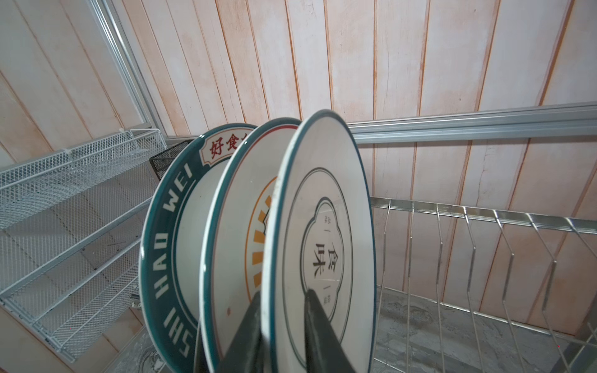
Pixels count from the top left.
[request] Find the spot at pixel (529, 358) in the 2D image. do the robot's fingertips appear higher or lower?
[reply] Higher.
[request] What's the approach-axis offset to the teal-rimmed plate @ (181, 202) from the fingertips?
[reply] 60 mm.
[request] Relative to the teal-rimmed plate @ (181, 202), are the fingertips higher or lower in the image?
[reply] Lower.
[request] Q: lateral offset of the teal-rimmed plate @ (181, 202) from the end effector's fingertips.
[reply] Left by 68 mm.
